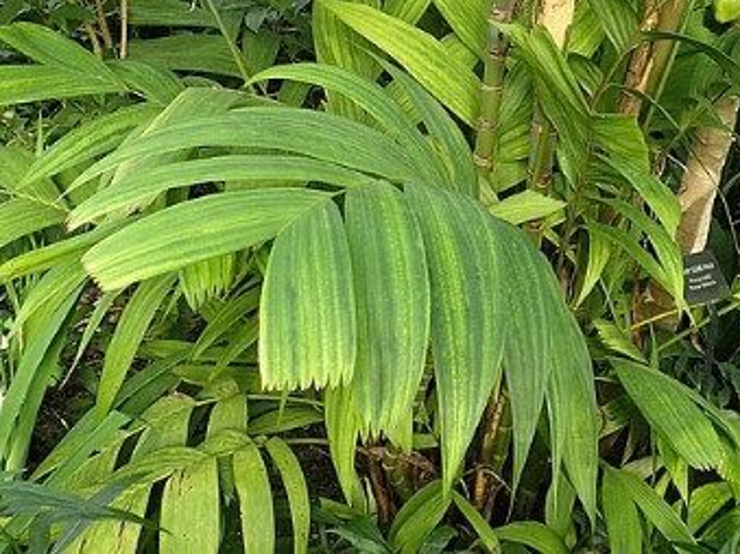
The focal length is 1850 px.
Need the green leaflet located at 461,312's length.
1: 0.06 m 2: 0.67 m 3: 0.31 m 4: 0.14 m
3
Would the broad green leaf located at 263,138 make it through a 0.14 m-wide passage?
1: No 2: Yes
2
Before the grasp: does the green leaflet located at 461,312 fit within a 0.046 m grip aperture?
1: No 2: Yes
1
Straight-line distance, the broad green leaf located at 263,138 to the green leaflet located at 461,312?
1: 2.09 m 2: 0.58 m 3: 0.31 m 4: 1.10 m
3
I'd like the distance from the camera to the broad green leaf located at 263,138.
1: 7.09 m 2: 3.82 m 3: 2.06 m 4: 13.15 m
3
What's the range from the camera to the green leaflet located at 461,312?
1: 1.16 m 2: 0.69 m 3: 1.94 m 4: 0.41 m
3
